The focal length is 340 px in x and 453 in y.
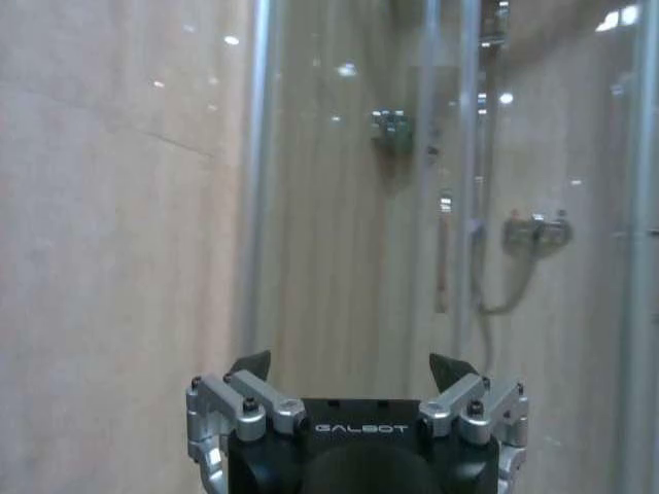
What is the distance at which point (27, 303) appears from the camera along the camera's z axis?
0.472 m

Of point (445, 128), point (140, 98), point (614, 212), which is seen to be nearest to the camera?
point (140, 98)

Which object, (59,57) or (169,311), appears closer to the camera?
(59,57)

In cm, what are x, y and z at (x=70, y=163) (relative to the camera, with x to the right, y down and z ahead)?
(-40.0, -9.6, 50.9)

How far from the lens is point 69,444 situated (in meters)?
0.518

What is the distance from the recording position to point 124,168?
57.1cm

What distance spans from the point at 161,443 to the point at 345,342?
0.625 metres

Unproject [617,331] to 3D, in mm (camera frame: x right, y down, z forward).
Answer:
(831, 187, 979)

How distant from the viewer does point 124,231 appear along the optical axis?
1.879 feet

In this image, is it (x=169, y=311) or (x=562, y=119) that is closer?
(x=169, y=311)

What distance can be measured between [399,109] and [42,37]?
115.6 cm

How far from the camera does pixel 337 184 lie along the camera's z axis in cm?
100.9

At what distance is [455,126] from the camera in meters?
1.308

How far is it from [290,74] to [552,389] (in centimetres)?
111.4

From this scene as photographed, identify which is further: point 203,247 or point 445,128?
point 445,128

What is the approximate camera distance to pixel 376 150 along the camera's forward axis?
1312mm

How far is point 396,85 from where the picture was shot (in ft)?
4.689

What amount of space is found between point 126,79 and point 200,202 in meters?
0.203

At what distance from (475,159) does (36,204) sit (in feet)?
4.113

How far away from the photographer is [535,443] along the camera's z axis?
1107 millimetres

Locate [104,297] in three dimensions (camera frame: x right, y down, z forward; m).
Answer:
(-0.378, 0.063, 0.551)

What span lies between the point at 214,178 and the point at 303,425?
0.659m

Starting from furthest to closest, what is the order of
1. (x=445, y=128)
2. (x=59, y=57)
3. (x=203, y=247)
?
1. (x=445, y=128)
2. (x=203, y=247)
3. (x=59, y=57)
